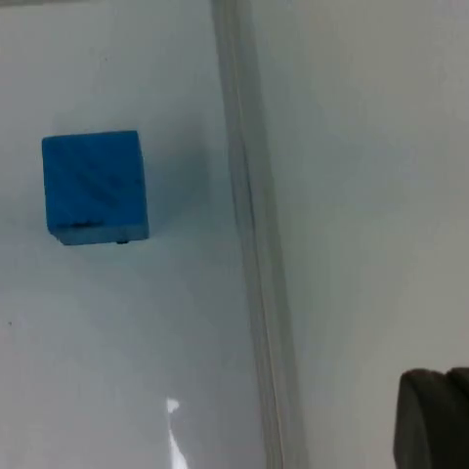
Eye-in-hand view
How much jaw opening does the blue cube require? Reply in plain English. About 0.051 m.
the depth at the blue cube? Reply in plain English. Roughly 0.312 m.
